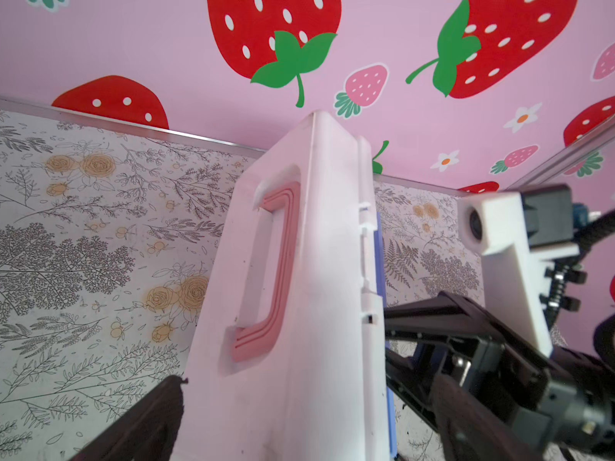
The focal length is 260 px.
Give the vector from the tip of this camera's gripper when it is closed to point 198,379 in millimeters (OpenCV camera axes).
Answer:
(-76, 43, 87)

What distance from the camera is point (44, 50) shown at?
0.347 metres

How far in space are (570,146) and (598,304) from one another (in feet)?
1.094

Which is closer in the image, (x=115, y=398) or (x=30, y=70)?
(x=115, y=398)

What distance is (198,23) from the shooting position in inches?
13.51

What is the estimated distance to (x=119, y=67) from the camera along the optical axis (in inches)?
14.73

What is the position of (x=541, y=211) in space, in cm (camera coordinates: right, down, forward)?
(12.8, -0.9, 14.0)

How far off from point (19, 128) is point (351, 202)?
0.467m

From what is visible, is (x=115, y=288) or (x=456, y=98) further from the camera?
(x=456, y=98)

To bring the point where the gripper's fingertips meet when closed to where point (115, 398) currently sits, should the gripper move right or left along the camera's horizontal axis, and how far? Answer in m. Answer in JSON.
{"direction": "left", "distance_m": 0.197}

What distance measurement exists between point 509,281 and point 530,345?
3.4 centimetres

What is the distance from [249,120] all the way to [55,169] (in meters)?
0.277

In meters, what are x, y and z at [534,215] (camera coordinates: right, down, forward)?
(0.125, -0.007, 0.141)

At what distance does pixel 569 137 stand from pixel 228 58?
72.4 cm

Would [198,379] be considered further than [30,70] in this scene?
No

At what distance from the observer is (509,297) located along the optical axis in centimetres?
15.5

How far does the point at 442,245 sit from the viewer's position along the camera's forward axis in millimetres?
542

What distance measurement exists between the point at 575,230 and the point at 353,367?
0.147 meters

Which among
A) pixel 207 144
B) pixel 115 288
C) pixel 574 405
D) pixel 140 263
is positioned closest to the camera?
pixel 574 405

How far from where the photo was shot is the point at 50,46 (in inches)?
13.55

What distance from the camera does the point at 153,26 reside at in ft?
1.119

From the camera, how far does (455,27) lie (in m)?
0.380

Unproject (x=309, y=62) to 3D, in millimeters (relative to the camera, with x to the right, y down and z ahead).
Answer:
(3, -234, 397)

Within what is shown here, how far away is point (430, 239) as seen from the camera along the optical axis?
0.537m

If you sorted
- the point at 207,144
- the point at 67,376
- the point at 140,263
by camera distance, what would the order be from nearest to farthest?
1. the point at 67,376
2. the point at 140,263
3. the point at 207,144

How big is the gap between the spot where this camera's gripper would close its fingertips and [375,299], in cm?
7.4

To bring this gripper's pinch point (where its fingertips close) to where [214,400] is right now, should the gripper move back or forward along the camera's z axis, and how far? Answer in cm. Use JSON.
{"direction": "forward", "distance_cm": 6.6}
